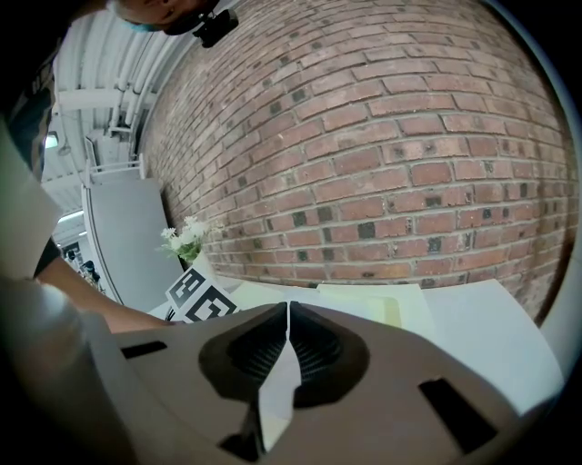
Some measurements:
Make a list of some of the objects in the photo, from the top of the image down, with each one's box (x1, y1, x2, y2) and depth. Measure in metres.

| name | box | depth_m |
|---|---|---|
| white flower | [186, 223, 208, 237] | 0.423 |
| white flower | [161, 228, 176, 239] | 0.367 |
| white flower | [179, 228, 198, 244] | 0.373 |
| white flower | [168, 236, 184, 252] | 0.356 |
| yellow paper | [231, 282, 286, 310] | 0.423 |
| yellow paper | [326, 292, 401, 328] | 0.238 |

